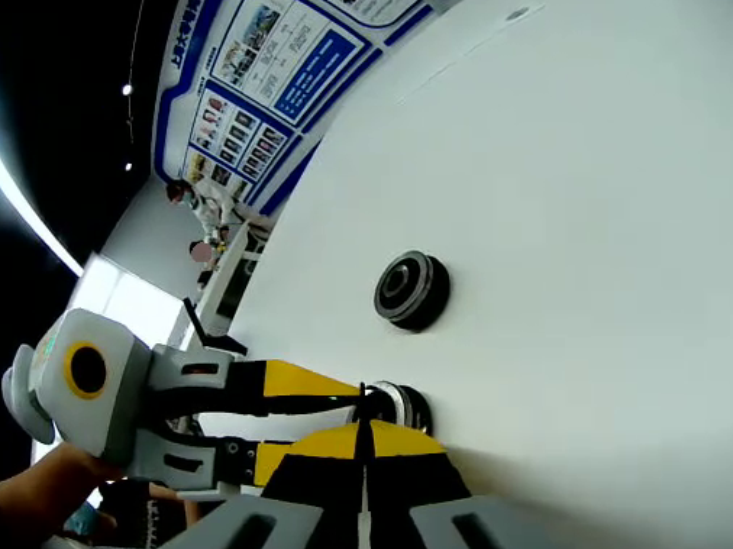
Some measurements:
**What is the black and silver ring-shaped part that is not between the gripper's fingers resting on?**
A white table

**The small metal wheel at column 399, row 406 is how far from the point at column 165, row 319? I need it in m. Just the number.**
4.133

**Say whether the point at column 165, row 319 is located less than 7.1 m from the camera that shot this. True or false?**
True

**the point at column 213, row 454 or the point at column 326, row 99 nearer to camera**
point at column 213, row 454

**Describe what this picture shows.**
A gripper with yellow and black fingers reaches over a white table with black and silver round parts on it, in a room with blue and white posters on the wall and people in the background.

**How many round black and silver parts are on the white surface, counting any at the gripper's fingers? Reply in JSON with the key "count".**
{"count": 2}

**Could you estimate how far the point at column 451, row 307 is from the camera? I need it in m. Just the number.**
0.152

